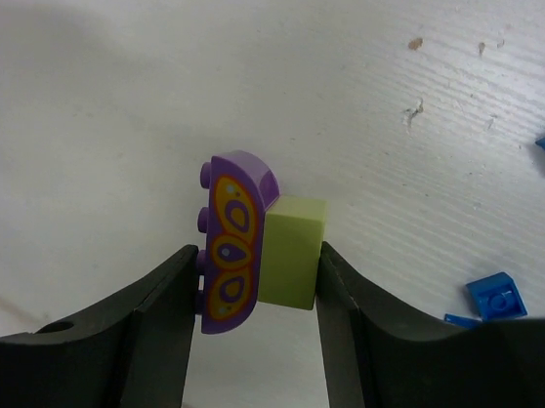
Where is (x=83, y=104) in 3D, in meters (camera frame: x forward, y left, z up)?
(0.189, 0.094, 0.049)

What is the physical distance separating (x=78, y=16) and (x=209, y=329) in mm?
160

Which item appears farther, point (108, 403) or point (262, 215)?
point (262, 215)

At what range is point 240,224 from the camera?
0.12m

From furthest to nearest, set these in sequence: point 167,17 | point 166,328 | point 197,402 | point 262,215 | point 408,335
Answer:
1. point 197,402
2. point 167,17
3. point 262,215
4. point 166,328
5. point 408,335

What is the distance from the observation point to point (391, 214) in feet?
0.54

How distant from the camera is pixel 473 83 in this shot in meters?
0.15

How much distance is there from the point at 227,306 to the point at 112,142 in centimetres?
10.7

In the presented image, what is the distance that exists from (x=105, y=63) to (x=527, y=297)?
0.704ft

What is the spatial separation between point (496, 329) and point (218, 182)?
0.10 metres

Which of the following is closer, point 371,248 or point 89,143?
point 371,248

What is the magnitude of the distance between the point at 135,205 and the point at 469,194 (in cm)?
15.2

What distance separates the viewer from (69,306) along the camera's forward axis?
8.17 inches

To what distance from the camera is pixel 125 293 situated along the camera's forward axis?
0.10 meters

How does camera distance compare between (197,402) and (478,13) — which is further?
(197,402)

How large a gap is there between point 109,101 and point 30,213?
7.7 centimetres

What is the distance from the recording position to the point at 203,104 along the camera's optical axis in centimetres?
17.6

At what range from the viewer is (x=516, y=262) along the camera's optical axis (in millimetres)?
156

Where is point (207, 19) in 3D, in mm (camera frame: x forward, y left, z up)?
(170, 29, 82)

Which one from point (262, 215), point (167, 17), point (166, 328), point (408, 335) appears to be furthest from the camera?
point (167, 17)

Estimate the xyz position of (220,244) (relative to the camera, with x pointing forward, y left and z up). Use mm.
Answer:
(127, 17, -13)

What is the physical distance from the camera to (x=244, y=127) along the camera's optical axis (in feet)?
0.57

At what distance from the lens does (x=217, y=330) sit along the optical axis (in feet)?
0.44
